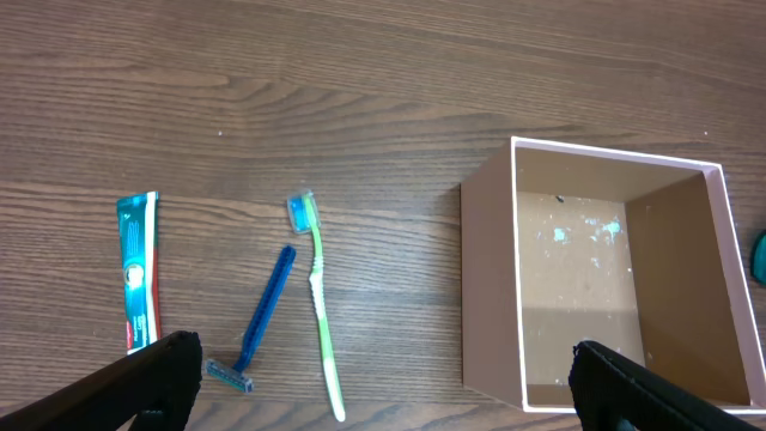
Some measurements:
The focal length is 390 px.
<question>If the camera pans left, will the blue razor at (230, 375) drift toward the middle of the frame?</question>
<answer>Yes.</answer>
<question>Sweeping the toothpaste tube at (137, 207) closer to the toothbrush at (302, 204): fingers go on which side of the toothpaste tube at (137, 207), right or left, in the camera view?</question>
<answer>Left.</answer>
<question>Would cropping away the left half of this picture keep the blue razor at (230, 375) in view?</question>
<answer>No.</answer>
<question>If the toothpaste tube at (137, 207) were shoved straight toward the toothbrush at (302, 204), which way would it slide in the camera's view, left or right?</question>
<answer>Right.</answer>
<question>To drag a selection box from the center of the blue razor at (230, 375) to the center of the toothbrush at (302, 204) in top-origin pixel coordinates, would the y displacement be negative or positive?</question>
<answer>Negative.</answer>
